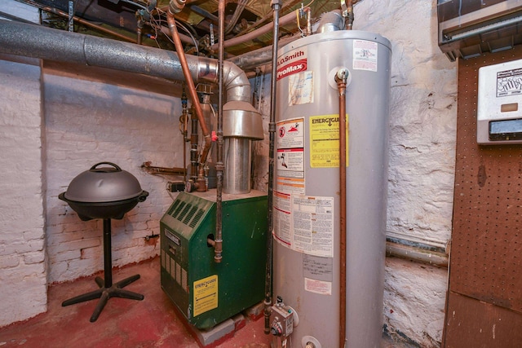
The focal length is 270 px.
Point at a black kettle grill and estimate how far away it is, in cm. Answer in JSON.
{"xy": [107, 206], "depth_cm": 150.5}
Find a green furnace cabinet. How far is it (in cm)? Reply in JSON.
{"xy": [197, 262], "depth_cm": 135.7}
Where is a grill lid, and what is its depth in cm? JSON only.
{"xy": [103, 185], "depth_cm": 151.9}
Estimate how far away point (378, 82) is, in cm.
100.9
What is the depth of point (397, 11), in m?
1.294
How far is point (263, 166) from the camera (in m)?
2.042
